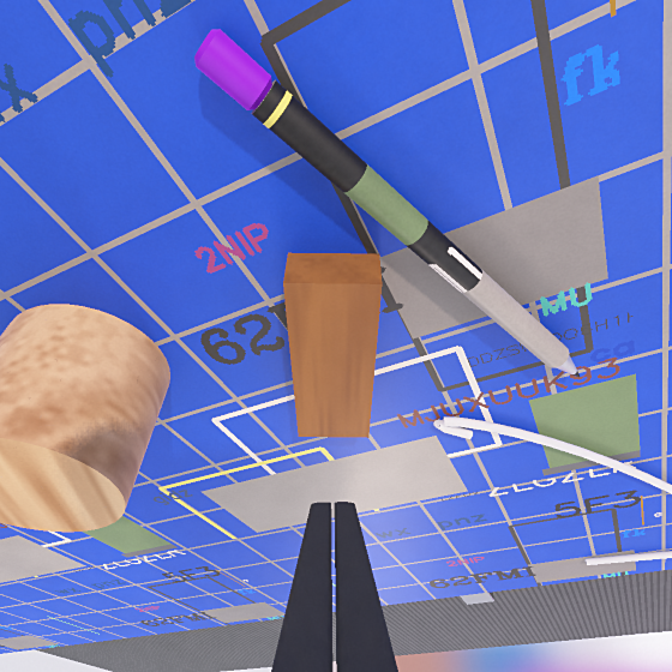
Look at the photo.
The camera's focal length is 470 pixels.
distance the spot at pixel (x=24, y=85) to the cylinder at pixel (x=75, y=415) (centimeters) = 7.0
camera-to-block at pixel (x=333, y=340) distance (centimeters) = 12.2
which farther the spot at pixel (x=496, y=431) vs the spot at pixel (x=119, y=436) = spot at pixel (x=496, y=431)
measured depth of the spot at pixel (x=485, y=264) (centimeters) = 11.9
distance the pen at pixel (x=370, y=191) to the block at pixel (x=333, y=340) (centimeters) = 4.0
